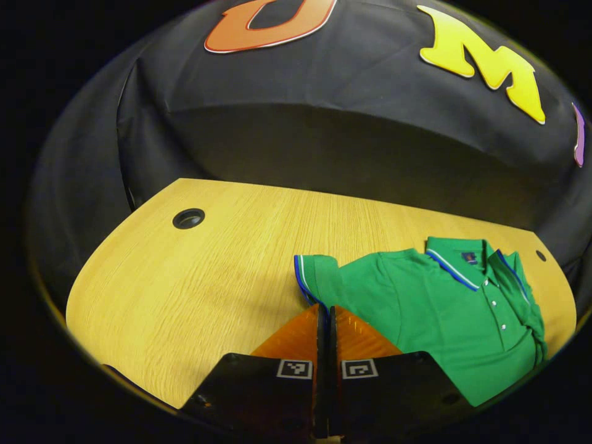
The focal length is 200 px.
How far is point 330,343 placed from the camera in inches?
3.47

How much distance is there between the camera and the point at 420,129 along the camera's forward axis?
9.42 inches

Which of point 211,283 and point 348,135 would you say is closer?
point 211,283

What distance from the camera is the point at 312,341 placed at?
0.294 ft

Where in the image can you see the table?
(183, 290)

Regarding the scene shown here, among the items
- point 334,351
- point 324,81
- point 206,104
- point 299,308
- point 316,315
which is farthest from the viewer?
point 206,104

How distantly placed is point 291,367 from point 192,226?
272 millimetres

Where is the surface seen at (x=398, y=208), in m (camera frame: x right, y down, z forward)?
(0.198, -0.032, 0.344)

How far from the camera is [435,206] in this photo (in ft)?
1.093

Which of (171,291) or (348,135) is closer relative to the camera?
(171,291)

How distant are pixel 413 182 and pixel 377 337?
32.6cm

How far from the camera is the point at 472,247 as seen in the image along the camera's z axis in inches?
9.09

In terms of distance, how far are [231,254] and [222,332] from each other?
11.1 centimetres

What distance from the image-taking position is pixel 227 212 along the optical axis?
1.004ft

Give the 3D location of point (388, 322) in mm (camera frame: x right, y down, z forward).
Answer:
(85, 113, 153)

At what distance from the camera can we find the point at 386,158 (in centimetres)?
29.3

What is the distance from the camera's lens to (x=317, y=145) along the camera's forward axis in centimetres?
30.7

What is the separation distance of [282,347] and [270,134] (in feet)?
1.098
